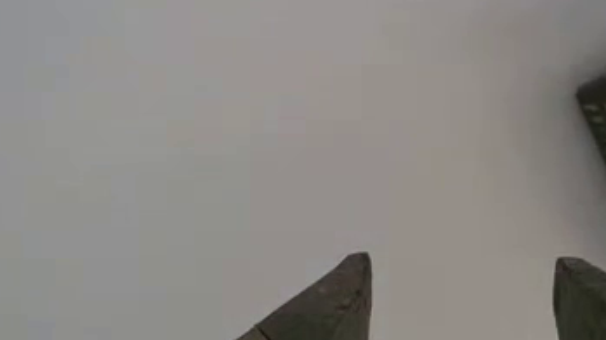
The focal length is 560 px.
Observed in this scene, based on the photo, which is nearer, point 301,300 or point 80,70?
point 301,300

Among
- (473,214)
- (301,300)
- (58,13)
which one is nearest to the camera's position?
(301,300)

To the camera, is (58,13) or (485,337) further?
(485,337)

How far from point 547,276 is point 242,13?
0.205 metres

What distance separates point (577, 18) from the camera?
0.284m

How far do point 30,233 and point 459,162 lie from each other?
196 mm

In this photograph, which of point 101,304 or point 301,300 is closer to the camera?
point 301,300

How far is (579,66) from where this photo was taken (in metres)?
0.284

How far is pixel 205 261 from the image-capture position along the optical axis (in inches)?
10.42

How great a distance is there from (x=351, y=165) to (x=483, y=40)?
0.306 feet

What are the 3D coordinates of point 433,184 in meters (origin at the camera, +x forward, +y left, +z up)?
(0.277, -0.066, -0.007)

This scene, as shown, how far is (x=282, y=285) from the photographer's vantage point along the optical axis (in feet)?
0.883

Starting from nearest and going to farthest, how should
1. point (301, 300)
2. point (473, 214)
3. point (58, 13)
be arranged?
point (301, 300) → point (58, 13) → point (473, 214)

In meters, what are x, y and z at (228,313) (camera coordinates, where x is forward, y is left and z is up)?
(0.266, 0.033, -0.066)

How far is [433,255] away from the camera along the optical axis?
10.94 inches

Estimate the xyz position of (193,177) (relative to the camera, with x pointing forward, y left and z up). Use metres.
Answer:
(0.263, 0.048, -0.004)

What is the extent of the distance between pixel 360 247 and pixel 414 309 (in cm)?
4.3

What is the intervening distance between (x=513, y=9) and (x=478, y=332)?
0.169 meters

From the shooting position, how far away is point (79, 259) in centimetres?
25.8

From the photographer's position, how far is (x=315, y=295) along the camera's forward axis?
86 millimetres

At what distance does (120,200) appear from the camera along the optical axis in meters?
0.260

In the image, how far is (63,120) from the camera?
0.840 feet

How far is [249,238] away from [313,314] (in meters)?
0.190
